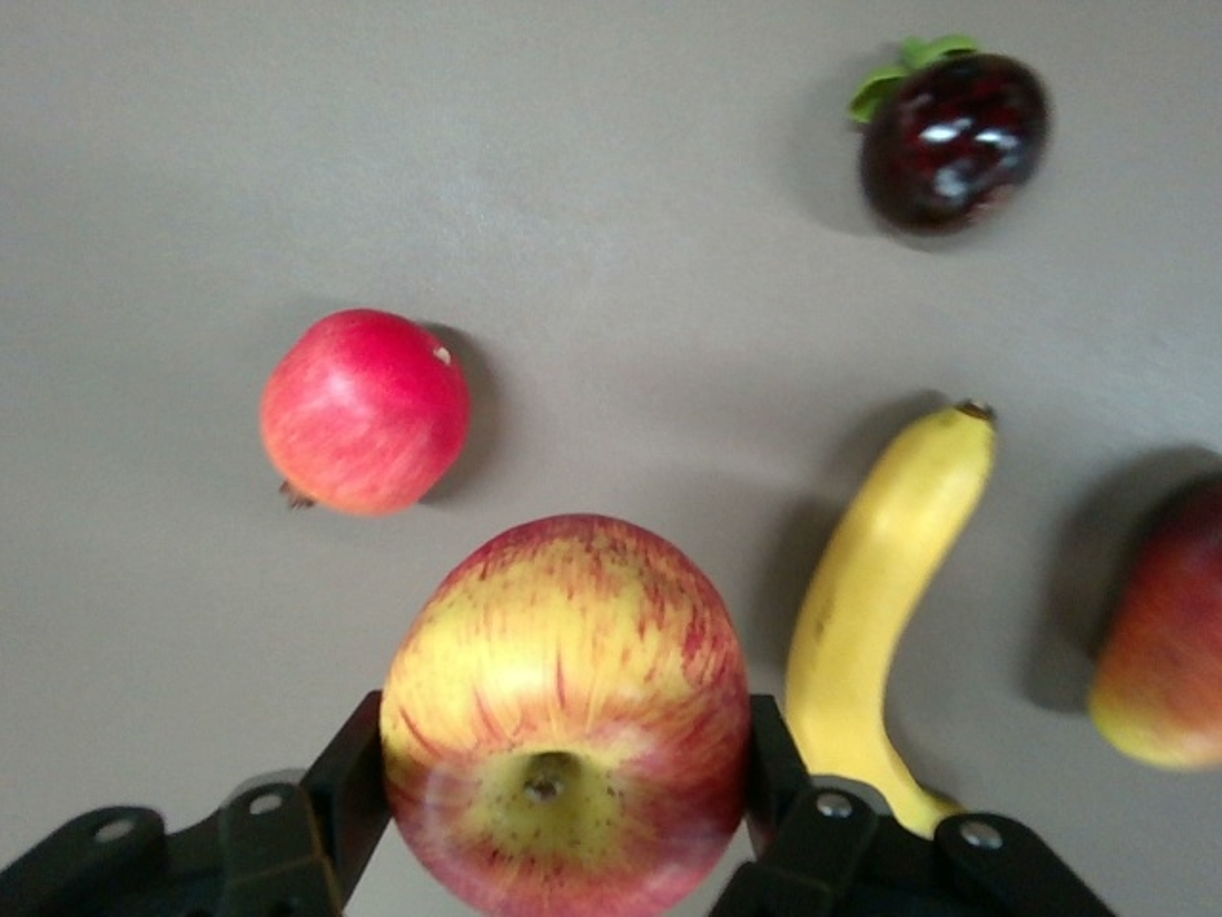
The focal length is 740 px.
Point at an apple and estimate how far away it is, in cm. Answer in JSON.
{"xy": [566, 705], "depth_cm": 12.0}
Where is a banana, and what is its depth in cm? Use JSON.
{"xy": [913, 505], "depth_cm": 27.4}
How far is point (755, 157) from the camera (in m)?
0.29
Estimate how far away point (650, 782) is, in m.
0.12
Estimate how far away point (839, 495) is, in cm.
31.4
